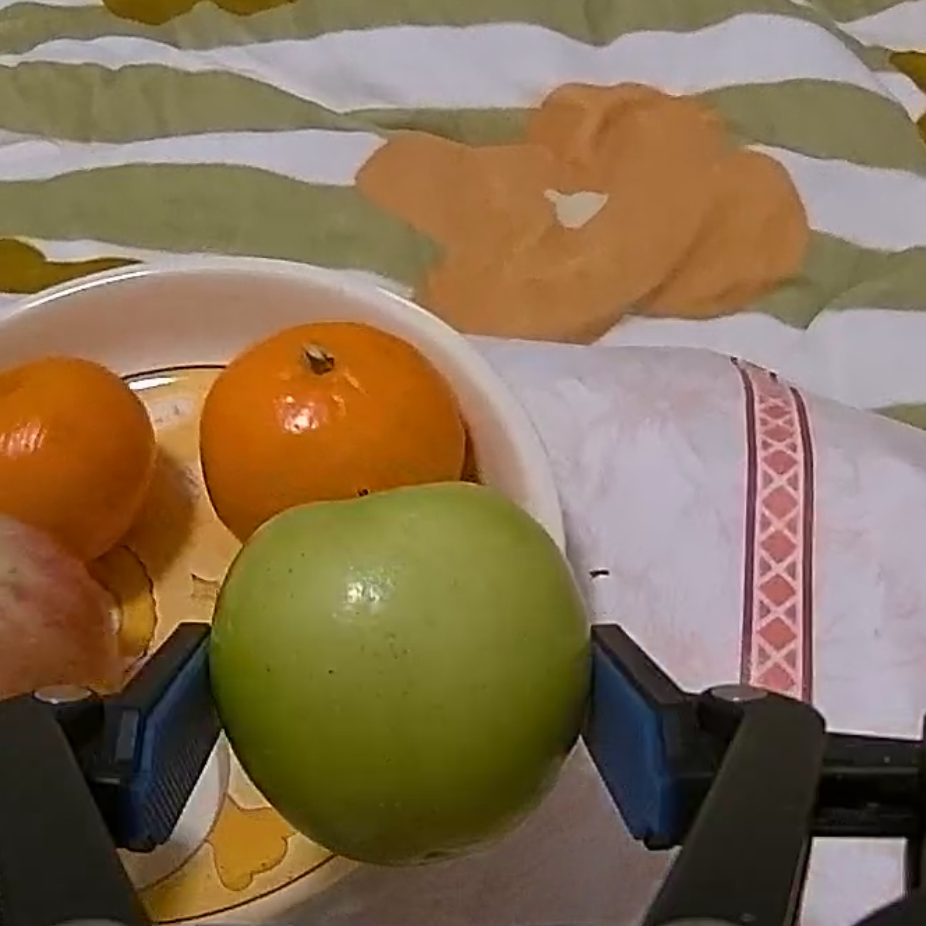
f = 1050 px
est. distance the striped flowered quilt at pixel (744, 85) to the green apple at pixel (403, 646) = 63.7 centimeters
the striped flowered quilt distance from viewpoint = 65.5 centimeters
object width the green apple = 4.6 centimeters
